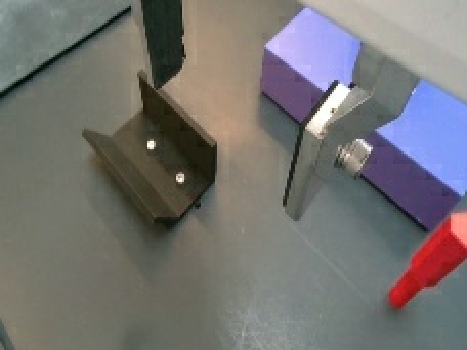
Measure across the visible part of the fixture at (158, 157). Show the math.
True size ≈ 11.9 cm
Edge pixels: (125, 124), (199, 198)
Apparent size = sqrt((199 - 125)^2 + (198 - 124)^2) = 105 px
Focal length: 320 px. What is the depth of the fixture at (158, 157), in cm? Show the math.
Depth = focal length * true size / apparent size = 320 * 11.9 / 105 = 36.3 cm
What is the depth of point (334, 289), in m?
0.304
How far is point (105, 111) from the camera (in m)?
0.404
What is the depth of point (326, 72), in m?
0.353
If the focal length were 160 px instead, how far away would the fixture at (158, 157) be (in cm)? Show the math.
Depth = focal length * true size / apparent size = 160 * 11.9 / 105 = 18.1 cm
